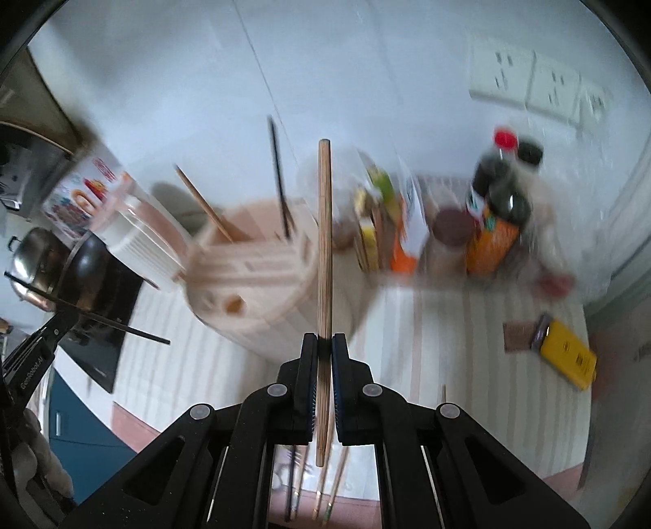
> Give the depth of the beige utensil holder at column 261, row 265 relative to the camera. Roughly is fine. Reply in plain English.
About 24 centimetres from the camera.
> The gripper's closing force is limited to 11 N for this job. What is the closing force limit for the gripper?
11 N
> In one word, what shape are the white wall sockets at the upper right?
Rectangular
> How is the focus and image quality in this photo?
The gripper and the stick it holds look fairly sharp, while the background is softer and a bit hazy.
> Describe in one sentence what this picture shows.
A black gripper holds a wooden chopstick above a kitchen counter with a striped cover, a beige utensil holder, bottles and packets, and a stove with pots off to the left.
